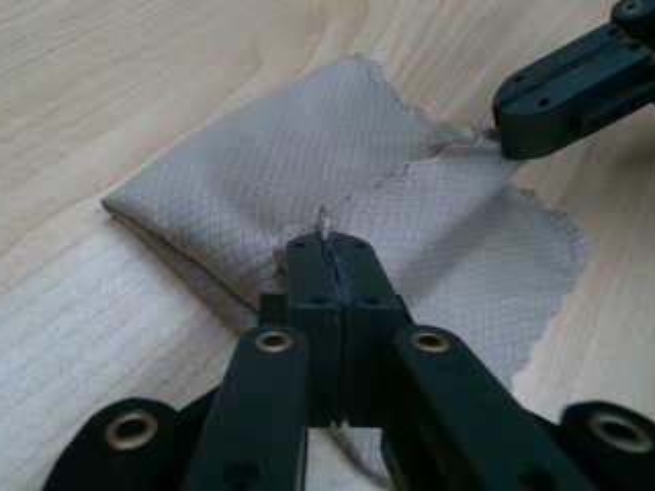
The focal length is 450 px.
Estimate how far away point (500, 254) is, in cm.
16.1
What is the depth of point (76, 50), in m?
0.18
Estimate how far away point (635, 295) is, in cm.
16.4
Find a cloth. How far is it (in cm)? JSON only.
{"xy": [330, 158], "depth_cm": 16.1}
